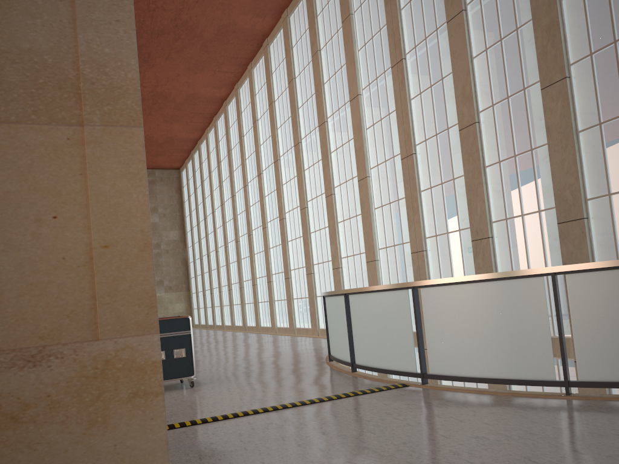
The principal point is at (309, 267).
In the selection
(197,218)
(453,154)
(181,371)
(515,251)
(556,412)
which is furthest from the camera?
(197,218)

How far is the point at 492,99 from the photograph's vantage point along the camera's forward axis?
15.6 meters

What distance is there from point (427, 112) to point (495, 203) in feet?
15.2

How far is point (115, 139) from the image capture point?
5.25 m

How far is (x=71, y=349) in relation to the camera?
4.92 meters

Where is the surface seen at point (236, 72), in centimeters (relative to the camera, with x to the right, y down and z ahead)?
(-494, -1318, 3627)

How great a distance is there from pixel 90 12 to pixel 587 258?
469 inches

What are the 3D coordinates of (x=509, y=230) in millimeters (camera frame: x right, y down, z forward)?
(5734, -1050, 15353)

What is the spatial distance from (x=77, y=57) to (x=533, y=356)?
675cm

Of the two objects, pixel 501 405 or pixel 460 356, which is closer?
pixel 501 405

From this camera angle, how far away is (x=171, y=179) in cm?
5931

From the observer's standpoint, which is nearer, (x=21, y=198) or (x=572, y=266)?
(x=21, y=198)

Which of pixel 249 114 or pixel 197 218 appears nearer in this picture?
pixel 249 114

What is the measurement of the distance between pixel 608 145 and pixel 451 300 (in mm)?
6918

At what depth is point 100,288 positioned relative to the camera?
16.6 feet

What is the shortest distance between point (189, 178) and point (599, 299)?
2064 inches

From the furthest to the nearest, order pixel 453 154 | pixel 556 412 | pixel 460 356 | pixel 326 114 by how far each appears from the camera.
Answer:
1. pixel 326 114
2. pixel 453 154
3. pixel 460 356
4. pixel 556 412

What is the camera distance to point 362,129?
22.3 m

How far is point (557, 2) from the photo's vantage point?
13211mm

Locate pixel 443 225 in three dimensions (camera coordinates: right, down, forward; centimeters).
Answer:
(453, -142, 1803)

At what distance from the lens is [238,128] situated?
3835 centimetres

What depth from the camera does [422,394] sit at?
8.35 meters

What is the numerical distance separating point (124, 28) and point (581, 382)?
695cm
